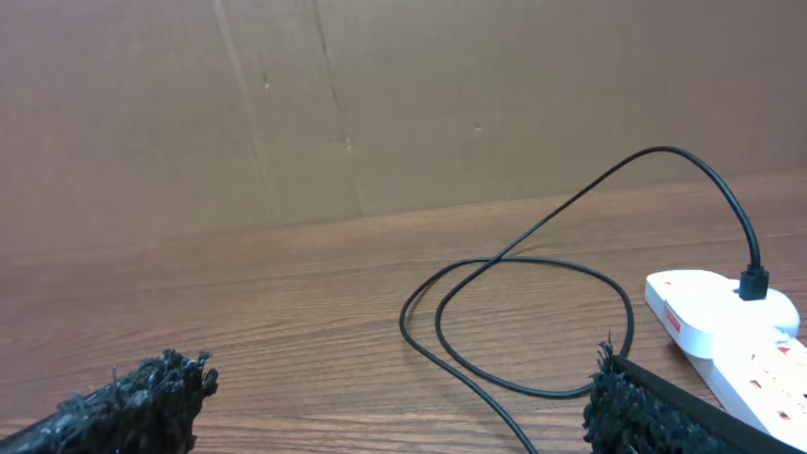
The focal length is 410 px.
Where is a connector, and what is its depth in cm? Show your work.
Position in the image: (754, 275)
Opposite edges: (754, 267), (754, 299)
Span in the image = 299 - 267 = 32 px
Real span: about 2.1 cm
Distance = focal length * real span / span in the image = 410 * 2.1 / 32 = 26.9 cm
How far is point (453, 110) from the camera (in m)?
0.565
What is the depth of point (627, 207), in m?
0.524
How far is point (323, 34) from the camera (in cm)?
54.4
